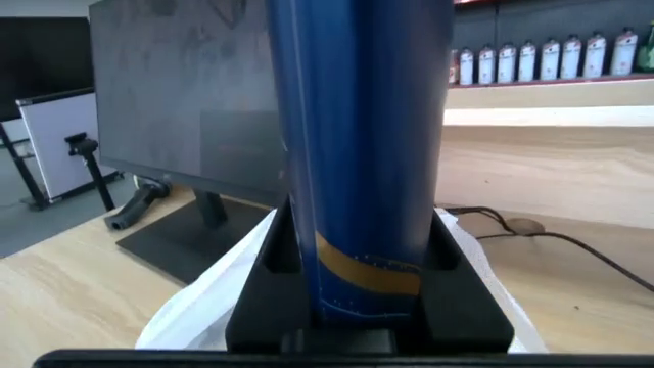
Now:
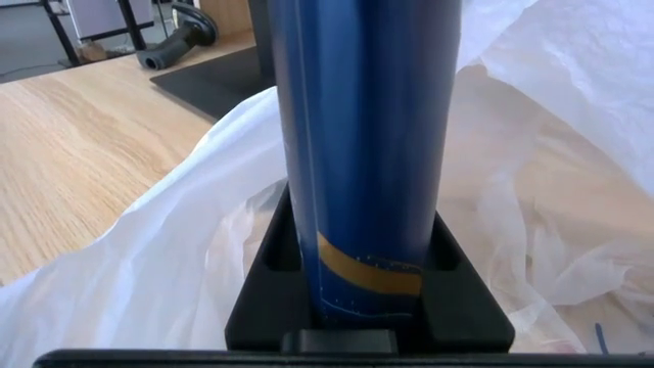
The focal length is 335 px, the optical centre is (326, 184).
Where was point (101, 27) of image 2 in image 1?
[70, 184]
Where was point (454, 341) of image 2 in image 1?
on the gripper
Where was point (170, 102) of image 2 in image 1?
[133, 262]
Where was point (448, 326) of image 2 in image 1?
on the gripper
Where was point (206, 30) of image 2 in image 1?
[161, 187]
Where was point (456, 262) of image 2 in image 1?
on the gripper
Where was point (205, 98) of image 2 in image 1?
[163, 255]
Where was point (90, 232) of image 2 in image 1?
out of view
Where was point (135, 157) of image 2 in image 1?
[105, 320]
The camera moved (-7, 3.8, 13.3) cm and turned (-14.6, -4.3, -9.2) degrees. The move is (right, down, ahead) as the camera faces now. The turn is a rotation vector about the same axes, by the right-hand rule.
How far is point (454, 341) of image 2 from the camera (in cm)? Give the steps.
In image 1: it moves with the camera, so can't triangulate
Depth ≈ 6.3 cm
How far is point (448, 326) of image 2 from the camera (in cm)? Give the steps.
In image 1: it moves with the camera, so can't triangulate
Depth ≈ 6.5 cm
